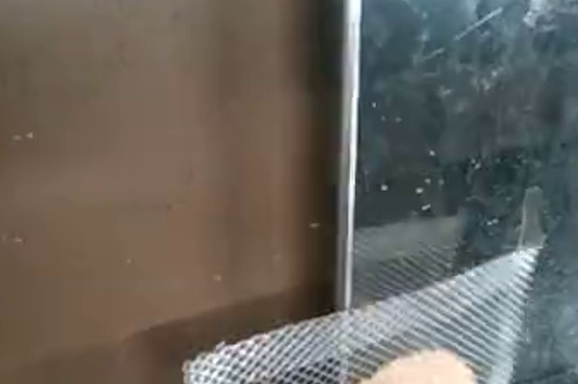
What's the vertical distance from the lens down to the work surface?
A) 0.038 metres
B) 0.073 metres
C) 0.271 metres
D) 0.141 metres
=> D
